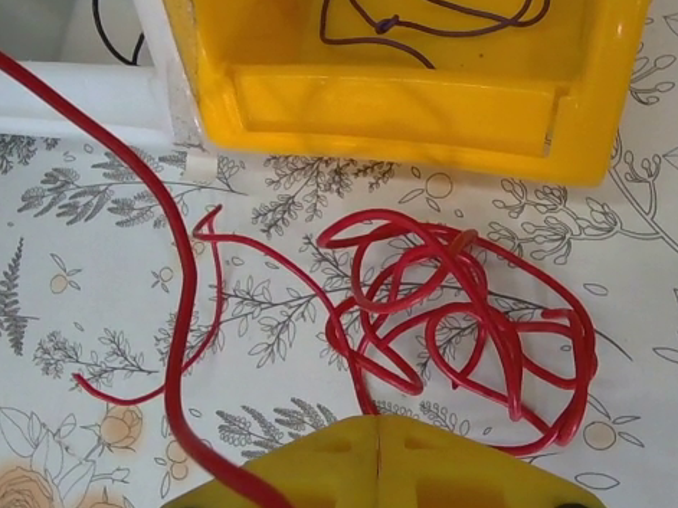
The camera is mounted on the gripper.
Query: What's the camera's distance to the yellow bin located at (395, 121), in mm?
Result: Roughly 153 millimeters
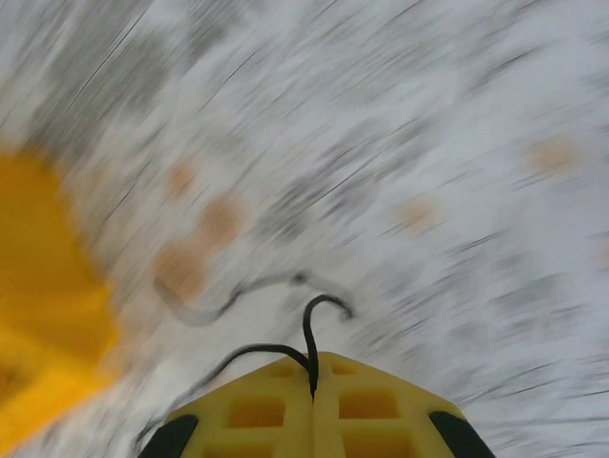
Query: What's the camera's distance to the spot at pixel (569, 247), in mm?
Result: Roughly 147 millimeters
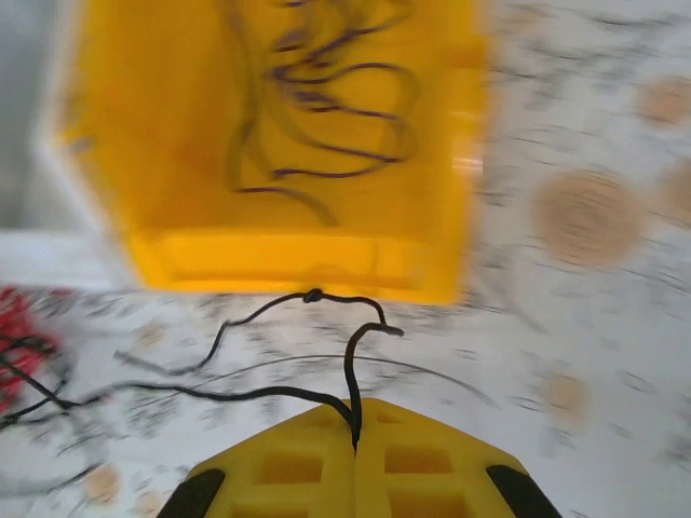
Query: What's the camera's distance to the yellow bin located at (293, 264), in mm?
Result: Roughly 146 millimeters
